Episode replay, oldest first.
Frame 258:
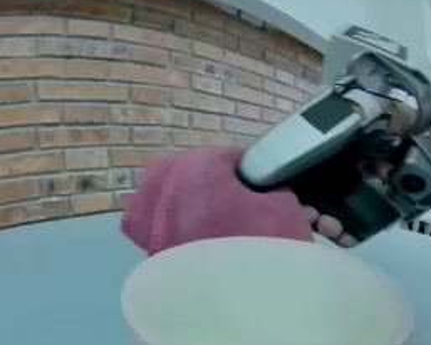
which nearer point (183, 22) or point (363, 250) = point (363, 250)
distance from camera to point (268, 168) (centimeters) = 13.1
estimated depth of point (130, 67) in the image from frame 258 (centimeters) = 68.0
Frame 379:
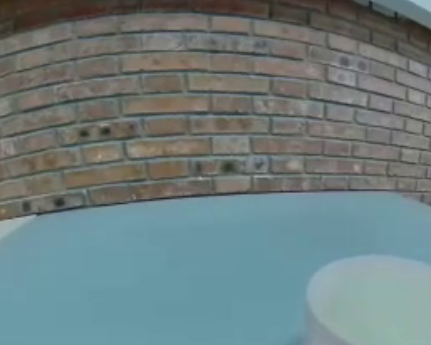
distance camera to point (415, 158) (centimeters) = 81.9
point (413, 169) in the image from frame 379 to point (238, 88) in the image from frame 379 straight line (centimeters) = 71.7
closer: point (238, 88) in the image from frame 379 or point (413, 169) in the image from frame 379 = point (238, 88) in the image from frame 379
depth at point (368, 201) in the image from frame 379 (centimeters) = 64.8
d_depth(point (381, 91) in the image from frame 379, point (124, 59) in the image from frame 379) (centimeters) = 10.7
